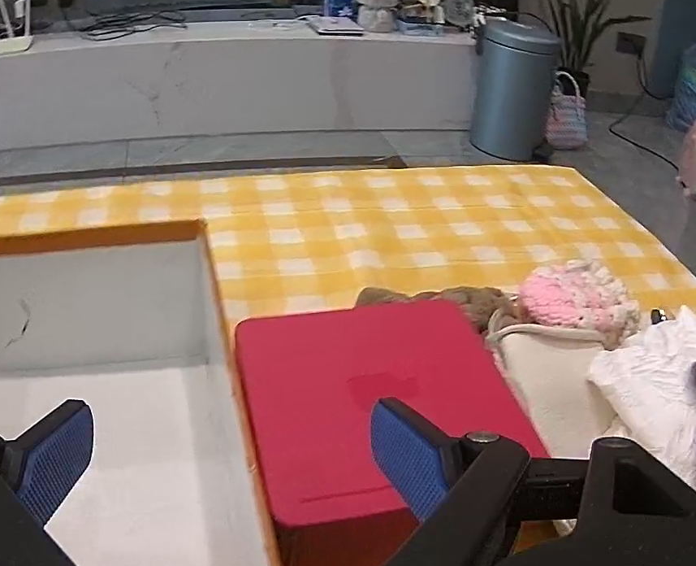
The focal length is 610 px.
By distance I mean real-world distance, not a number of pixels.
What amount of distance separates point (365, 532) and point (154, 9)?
1.826 meters

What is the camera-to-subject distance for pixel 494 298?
1.392ft

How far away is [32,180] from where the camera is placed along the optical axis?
4.645 ft

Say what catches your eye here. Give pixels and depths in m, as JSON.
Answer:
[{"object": "flat red rectangular box", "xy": [357, 372], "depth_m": 0.258}, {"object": "cream fabric bag", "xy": [544, 380], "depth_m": 0.335}, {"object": "yellow-and-white checked cloth", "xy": [391, 219], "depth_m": 0.595}, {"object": "crumpled white cloth", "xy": [650, 372], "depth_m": 0.334}]

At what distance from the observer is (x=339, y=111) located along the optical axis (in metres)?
1.769

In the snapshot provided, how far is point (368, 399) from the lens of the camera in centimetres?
24.6

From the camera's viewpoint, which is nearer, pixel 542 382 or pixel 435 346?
pixel 435 346

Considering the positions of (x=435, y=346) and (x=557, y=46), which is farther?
(x=557, y=46)

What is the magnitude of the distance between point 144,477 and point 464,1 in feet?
6.315

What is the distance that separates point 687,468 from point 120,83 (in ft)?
5.332

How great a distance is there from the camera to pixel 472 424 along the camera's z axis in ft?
0.787

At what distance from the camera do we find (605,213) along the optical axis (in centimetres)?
66.2

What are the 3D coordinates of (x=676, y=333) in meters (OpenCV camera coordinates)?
(0.212, 0.033, 0.347)

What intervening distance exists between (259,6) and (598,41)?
1357 millimetres

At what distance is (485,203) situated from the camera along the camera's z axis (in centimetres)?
64.3

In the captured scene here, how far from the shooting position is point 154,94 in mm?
1583

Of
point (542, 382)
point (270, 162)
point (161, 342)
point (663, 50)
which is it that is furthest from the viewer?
point (663, 50)

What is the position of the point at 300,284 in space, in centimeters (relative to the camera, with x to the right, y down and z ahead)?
(-3.9, 0.1, 49.0)
